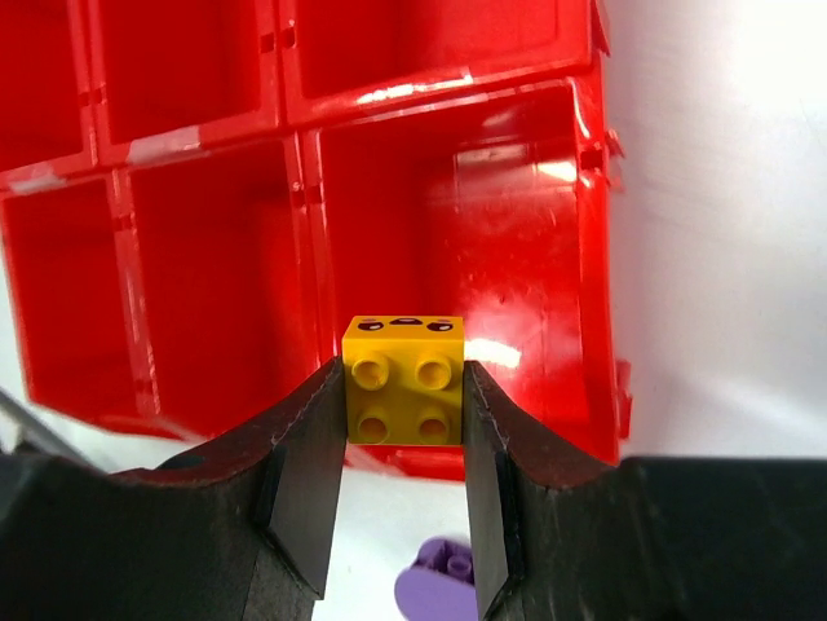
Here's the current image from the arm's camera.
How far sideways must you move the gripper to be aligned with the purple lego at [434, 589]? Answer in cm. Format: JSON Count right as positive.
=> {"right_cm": 1.1}
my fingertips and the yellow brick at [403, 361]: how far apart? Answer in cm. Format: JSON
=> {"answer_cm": 1.9}
